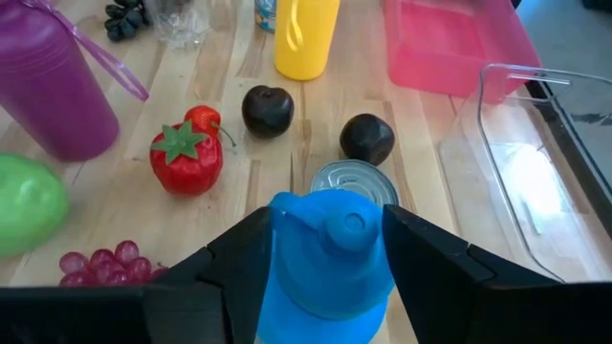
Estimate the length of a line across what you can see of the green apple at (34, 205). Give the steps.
Actual span ≈ 6.7 cm
Edge pixels: (34, 161), (34, 247)
Span in the image = 247 − 161 = 86 px
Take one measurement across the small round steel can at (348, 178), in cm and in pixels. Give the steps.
Actual span ≈ 7.7 cm
Edge pixels: (317, 172), (394, 188)
Span in the image = √((394 − 317)² + (188 − 172)²) = 79 px
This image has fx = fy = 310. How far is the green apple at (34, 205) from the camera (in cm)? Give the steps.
Depth = focal length × actual span / span in the image = 310 × 6.7 / 86 = 24.2 cm
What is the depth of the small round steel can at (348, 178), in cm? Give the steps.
Depth = focal length × actual span / span in the image = 310 × 7.7 / 79 = 30.2 cm
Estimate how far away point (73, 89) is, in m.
0.26
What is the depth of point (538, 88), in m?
0.47
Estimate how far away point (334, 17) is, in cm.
35.9
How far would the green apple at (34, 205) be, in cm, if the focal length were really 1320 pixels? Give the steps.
Depth = focal length × actual span / span in the image = 1320 × 6.7 / 86 = 102.8 cm
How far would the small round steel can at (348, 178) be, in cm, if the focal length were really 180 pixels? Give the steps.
Depth = focal length × actual span / span in the image = 180 × 7.7 / 79 = 17.5 cm
